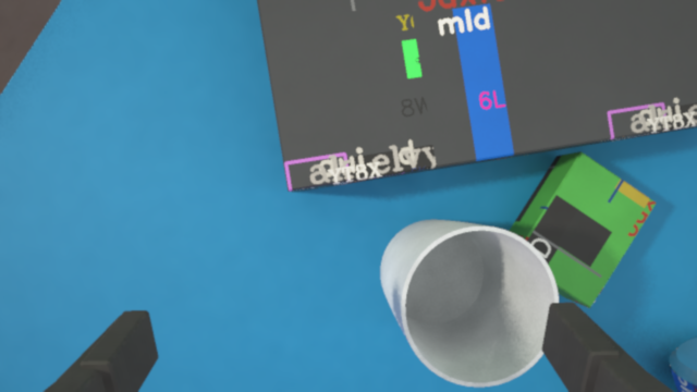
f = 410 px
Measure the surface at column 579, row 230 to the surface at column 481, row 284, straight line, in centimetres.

5.5

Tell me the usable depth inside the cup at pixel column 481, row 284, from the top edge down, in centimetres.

6.6

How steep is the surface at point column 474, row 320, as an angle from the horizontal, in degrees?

88

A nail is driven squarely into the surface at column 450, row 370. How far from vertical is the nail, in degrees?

89

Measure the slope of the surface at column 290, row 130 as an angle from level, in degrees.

0

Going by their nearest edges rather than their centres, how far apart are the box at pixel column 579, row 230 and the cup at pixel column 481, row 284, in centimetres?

0.7

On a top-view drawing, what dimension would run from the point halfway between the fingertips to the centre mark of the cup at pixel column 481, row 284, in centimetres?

5.1

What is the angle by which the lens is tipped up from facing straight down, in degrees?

3

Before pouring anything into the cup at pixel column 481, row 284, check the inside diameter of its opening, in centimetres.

5.6

